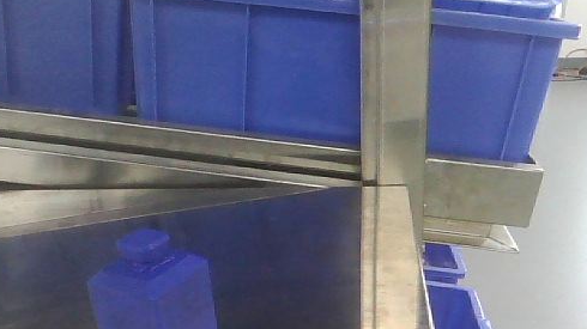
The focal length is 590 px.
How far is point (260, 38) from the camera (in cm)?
61.7
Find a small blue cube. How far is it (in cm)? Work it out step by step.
Location: (153, 296)
Opposite edges: (99, 327), (214, 308)
Size in the image = sqrt((214 - 99)^2 + (327 - 308)^2) = 117 px
Physical size: about 5.9 cm
Depth = focal length * physical size / size in the image = 590 * 5.9 / 117 = 29.8 cm
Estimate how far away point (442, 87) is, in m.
0.626
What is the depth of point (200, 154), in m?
0.646
